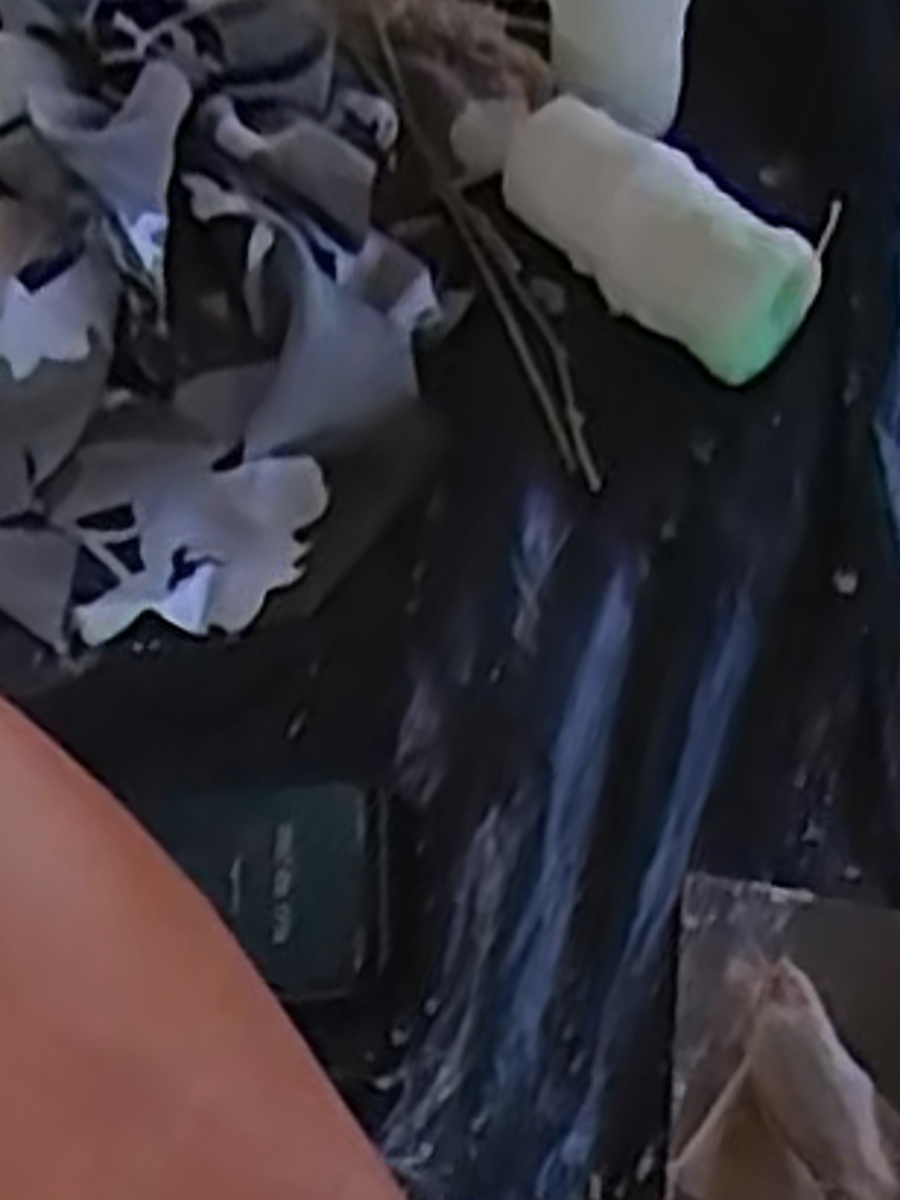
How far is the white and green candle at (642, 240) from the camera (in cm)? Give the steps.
Endpoints: (511, 135), (795, 334)
Physical size ≈ 12.0 cm
Apparent size = √((795 − 511)² + (334 − 135)²) = 347 px
Focal length ≈ 1790 px
Depth = focal length × physical size / apparent size = 1790 × 12.0 / 347 = 61.9 cm
